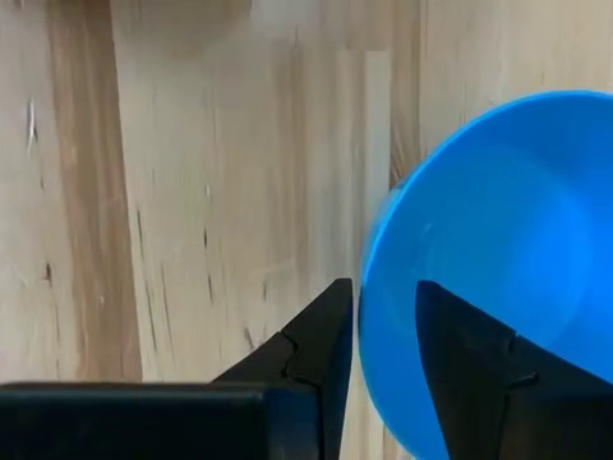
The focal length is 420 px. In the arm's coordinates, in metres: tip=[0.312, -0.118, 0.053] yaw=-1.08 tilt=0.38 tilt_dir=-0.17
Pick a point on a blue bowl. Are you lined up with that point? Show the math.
Blue bowl: pixel (554, 215)
Going straight down, the gripper lands at: (345, 277)
Gap right in the image ≈ 0.079 m
Gap up in the image ≈ 0.022 m
Image right, in the arm's axes = (cos(yaw), sin(yaw)) = (cos(-1.08), sin(-1.08)) = (0.471, -0.882)
Image up, in the arm's axes = (-sin(yaw), cos(yaw)) = (0.882, 0.471)
Move = gap right · image right + gap up · image up = 0.079 · (0.471, -0.882) + 0.022 · (0.882, 0.471) = (0.057, -0.059) m
Target = tip + move = (0.312, -0.118) + (0.057, -0.059) = (0.369, -0.177) m
Length of the move = √(0.057² + (-0.059)²) = 0.082 m
Lined up (within 0.02 m)? 0.082 ≥ 0.02, so no
